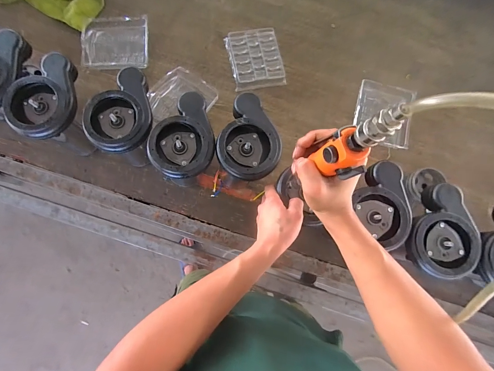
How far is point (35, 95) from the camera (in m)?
0.46
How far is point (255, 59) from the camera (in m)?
0.68
